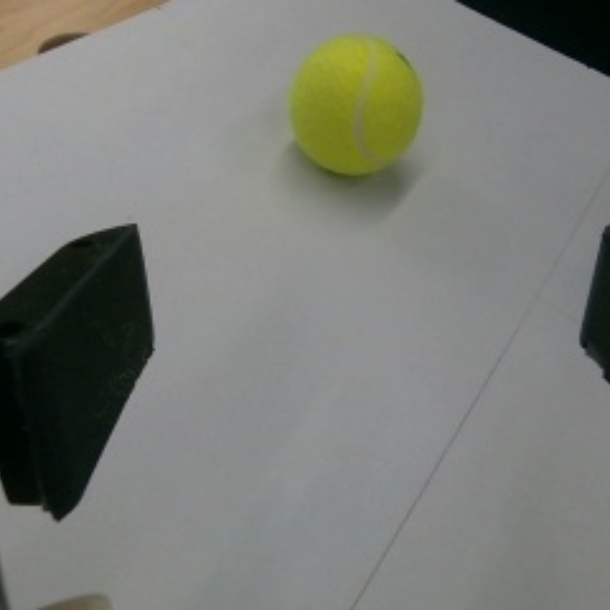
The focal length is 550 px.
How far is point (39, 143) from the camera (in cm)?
27.1
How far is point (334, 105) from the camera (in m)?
0.251
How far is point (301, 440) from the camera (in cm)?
20.3
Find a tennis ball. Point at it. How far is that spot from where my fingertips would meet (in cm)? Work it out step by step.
Where the fingertips would meet: pixel (356, 281), depth ≈ 10.8 cm
Tennis ball: pixel (357, 87), depth ≈ 24.7 cm
Forward = object depth − fingertip depth = 24.7 − 10.8 = 13.9 cm
Right of the fingertips ≈ 0.6 cm
Down from the fingertips ≈ -9.3 cm
Total distance = √(forward² + right² + down²) = √(13.9² + 0.6² + (-9.3)²) = 16.7 cm
